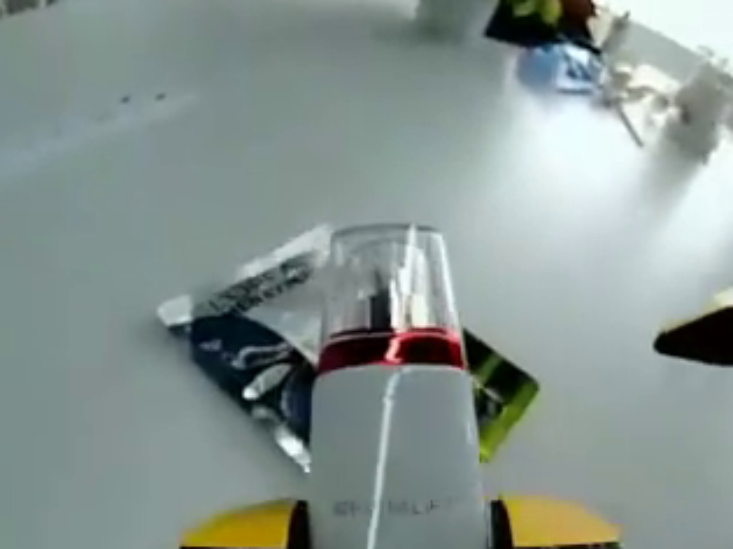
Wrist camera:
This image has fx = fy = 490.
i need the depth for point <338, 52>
603 millimetres

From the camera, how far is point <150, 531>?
153 millimetres

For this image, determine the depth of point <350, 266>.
135 millimetres

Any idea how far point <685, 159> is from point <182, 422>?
764 millimetres

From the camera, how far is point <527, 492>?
196 millimetres

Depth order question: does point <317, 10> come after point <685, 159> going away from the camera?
Yes

